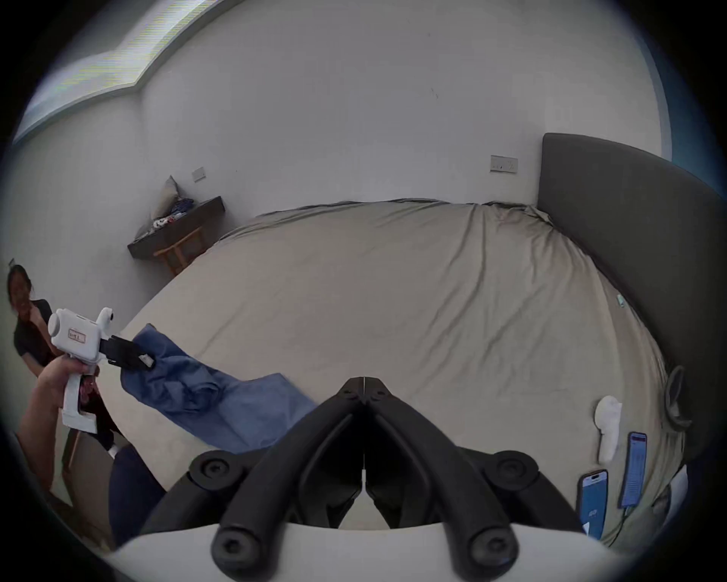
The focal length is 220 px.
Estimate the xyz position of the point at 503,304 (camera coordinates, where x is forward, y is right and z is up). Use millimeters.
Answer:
(458, 343, -31)

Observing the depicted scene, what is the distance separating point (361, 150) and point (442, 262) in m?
0.874

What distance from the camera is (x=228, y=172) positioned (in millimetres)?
1241

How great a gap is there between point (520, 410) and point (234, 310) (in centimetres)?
73.3

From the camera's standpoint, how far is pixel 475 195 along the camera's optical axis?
1088mm

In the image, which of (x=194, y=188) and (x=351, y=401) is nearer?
(x=351, y=401)

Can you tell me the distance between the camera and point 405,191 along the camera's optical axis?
1175 mm

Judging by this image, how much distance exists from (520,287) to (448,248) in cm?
27.6

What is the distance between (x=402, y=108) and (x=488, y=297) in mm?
1063

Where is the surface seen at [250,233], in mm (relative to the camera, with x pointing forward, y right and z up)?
(1105, -651, 333)

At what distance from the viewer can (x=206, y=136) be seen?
1.045 metres

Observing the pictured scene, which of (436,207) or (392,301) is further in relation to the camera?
(436,207)

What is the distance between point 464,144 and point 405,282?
964mm

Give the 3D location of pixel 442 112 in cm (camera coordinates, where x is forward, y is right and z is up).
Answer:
(83.1, 41.7, 95.1)

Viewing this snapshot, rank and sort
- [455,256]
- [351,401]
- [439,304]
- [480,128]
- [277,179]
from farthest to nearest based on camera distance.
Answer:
[277,179] → [480,128] → [455,256] → [439,304] → [351,401]

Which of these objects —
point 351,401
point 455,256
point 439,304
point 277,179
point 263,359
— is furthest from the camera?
point 277,179

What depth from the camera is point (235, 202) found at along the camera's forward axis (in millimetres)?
1405

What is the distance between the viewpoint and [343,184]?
3.986 ft

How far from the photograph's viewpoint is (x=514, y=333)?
1.275ft

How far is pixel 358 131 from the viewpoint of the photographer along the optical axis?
98.9cm

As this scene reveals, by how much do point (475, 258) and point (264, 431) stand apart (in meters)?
0.710

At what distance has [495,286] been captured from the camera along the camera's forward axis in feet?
1.683

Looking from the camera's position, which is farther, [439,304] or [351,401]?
[439,304]
